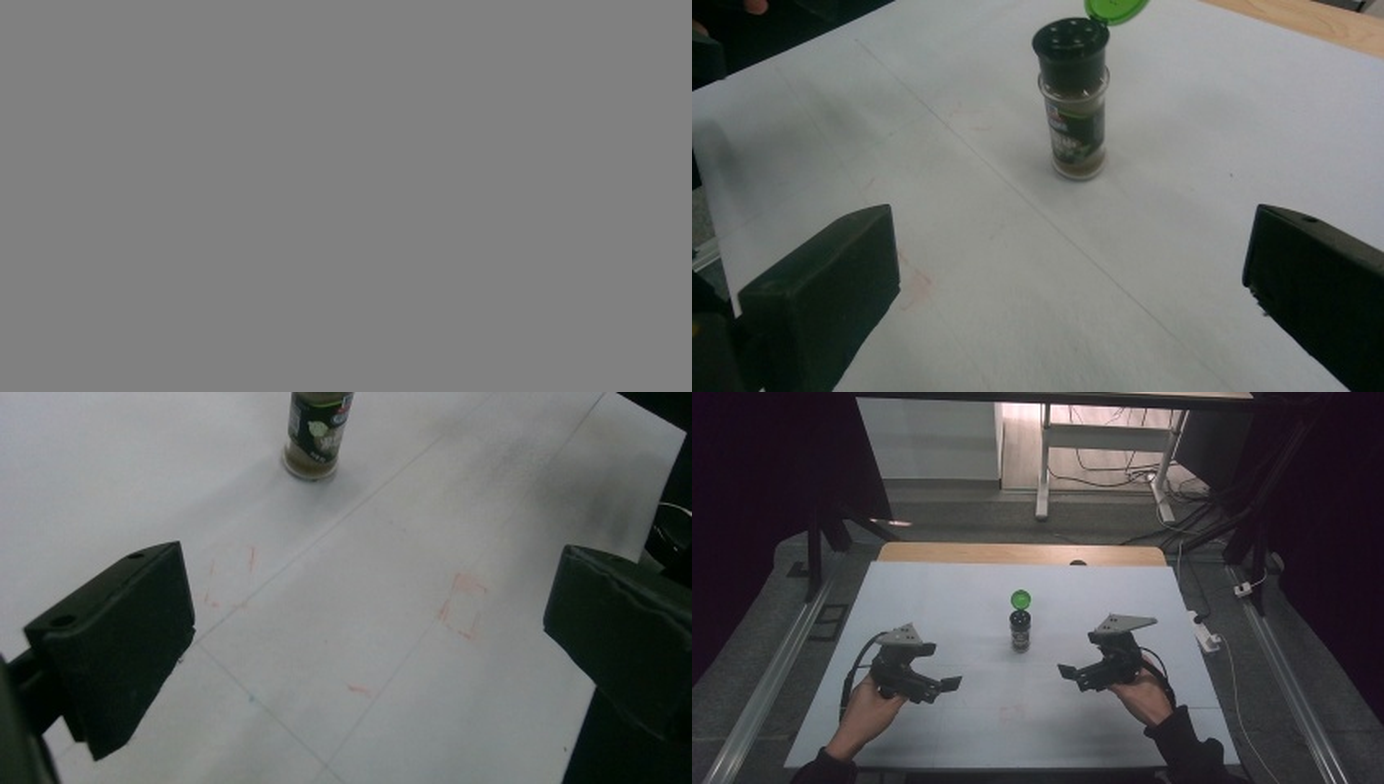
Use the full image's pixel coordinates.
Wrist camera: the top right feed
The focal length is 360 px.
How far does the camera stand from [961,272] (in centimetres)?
23.2

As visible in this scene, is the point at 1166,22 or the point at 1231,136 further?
the point at 1166,22

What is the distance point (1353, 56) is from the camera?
0.300 meters

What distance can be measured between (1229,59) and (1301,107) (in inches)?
3.00

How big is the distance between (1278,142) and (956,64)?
0.992 ft

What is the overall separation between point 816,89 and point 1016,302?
1.080ft

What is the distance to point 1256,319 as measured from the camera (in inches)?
7.55

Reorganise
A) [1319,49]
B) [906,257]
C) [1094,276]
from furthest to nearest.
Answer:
[1319,49]
[906,257]
[1094,276]

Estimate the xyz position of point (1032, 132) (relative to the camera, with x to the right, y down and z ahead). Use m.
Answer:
(-0.004, -0.052, 0.298)

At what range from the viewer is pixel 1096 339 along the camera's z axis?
19.7 centimetres

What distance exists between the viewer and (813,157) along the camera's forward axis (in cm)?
31.6

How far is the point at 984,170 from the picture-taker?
280 mm

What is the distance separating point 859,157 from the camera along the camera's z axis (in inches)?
12.13

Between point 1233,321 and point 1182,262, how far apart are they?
0.041m

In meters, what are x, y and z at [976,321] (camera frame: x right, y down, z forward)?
(-0.036, 0.075, 0.212)

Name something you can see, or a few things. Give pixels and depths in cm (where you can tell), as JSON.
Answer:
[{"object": "jar", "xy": [1073, 105], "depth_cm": 20.3}, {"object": "lid", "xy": [1116, 9]}]

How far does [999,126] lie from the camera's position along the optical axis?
0.308 meters

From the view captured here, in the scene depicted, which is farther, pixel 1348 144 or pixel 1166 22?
pixel 1166 22
